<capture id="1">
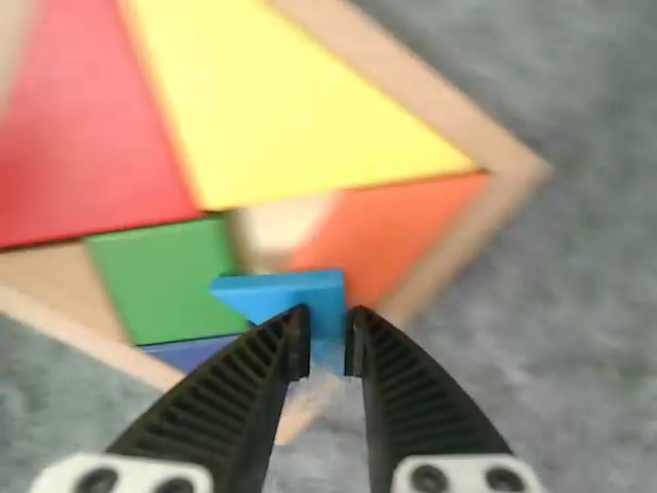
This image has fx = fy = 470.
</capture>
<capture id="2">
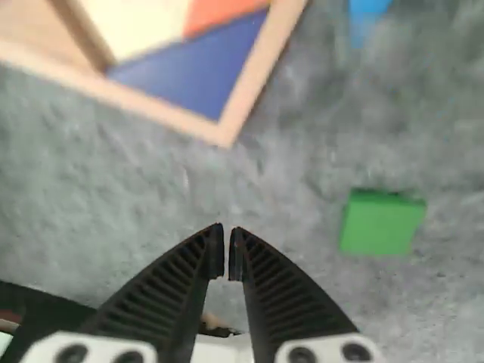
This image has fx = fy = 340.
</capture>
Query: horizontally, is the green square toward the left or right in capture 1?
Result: left
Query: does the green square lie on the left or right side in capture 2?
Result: right
